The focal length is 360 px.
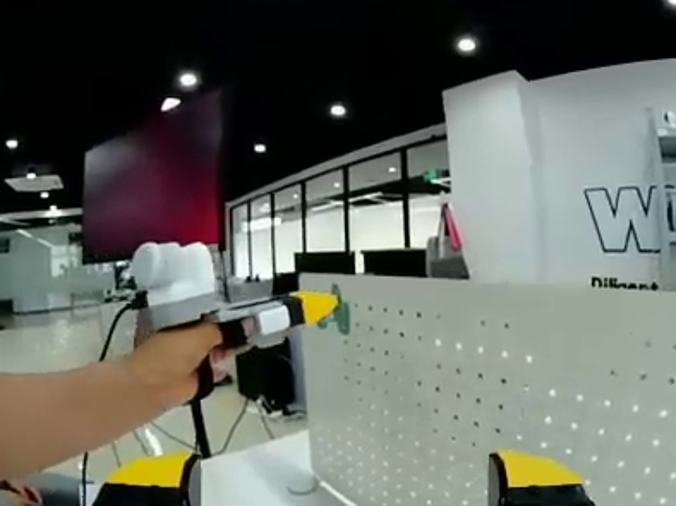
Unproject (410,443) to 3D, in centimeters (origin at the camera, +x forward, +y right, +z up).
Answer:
(37.7, 8.6, -22.2)

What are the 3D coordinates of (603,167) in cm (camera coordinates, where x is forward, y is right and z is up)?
(203.2, 187.2, 66.7)

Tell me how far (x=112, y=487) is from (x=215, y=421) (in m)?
2.75

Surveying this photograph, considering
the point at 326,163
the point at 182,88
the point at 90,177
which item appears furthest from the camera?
the point at 326,163

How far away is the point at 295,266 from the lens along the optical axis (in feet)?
10.38

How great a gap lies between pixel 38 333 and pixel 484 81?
6.93 m

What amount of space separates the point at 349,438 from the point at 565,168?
262.8cm

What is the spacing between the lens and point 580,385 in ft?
0.75

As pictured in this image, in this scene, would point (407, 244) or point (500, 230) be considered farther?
point (407, 244)

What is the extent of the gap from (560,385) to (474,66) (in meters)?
3.37

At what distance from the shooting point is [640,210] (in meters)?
1.82

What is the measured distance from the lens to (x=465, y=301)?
32.3cm

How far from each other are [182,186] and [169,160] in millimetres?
86

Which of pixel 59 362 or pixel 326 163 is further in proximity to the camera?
pixel 326 163

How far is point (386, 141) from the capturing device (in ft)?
14.40

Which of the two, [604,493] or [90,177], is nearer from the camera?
[604,493]

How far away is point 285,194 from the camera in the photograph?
592.7 cm

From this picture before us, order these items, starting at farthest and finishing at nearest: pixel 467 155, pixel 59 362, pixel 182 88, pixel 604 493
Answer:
pixel 59 362 > pixel 182 88 > pixel 467 155 > pixel 604 493

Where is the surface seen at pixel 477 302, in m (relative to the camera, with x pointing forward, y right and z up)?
(0.313, 0.128, -0.044)

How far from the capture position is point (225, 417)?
2.48 meters

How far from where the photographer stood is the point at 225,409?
2.63m

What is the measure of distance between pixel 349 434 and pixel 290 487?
0.18m

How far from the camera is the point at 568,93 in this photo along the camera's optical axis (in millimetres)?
2184
